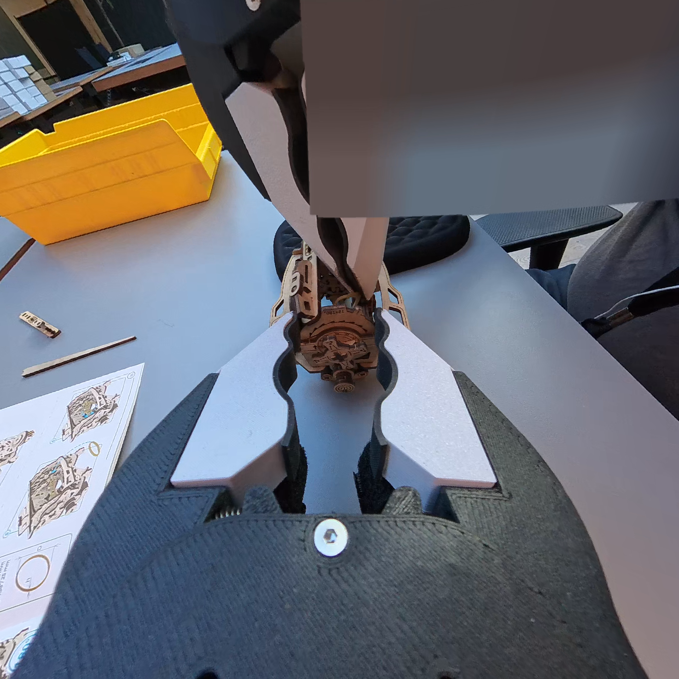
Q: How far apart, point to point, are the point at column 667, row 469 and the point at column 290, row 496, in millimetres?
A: Best guess: 182mm.
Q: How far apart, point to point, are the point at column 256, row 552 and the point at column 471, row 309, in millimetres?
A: Best guess: 205mm.
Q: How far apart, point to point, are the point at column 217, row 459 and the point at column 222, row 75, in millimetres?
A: Best guess: 139mm.
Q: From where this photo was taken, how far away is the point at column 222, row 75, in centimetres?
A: I'd estimate 11.0cm.
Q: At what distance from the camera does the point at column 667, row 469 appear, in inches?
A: About 5.2in.
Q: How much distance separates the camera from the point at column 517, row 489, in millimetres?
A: 61mm or so.
